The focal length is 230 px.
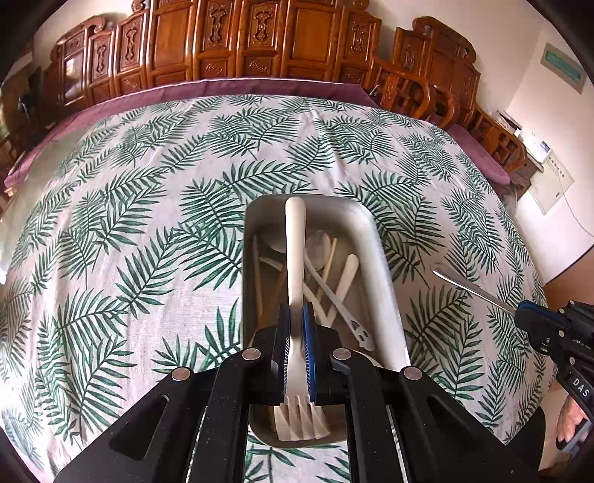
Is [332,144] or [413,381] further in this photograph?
[332,144]

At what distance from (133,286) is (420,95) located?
0.96 m

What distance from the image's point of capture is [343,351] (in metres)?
0.08

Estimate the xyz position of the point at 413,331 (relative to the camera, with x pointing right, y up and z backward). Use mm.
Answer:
(126, -85, -214)

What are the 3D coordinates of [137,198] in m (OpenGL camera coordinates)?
(-0.216, 0.074, -0.250)

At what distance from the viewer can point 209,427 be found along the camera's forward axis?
4.5cm

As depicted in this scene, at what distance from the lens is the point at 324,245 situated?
0.772 feet

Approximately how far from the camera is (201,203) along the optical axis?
261 millimetres

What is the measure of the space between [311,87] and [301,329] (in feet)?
3.40

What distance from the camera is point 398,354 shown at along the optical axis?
0.517ft

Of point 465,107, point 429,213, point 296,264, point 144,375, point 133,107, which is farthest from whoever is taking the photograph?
point 465,107

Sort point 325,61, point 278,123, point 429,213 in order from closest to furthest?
point 429,213 < point 278,123 < point 325,61

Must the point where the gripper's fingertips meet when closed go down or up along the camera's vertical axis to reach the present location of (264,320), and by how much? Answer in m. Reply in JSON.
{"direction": "down", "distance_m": 0.026}

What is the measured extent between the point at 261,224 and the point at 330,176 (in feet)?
0.49

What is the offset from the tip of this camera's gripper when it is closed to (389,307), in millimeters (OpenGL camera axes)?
(78, -10, -46)

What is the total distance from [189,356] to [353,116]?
55.4cm

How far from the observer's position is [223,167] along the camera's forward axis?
0.986 ft

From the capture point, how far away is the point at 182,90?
2.330 ft

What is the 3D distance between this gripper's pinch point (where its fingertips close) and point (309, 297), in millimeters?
78

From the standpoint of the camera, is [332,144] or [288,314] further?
[332,144]

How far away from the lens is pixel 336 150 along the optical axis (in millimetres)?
359

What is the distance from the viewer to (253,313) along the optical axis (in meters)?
0.20

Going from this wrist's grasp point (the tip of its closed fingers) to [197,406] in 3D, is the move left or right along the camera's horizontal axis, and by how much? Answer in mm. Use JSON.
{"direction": "left", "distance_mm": 35}

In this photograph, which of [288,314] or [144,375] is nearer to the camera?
[288,314]

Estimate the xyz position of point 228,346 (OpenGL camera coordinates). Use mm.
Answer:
(-60, -82, -184)

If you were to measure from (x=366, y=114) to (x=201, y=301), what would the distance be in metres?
0.56

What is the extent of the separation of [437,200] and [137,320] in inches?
18.23
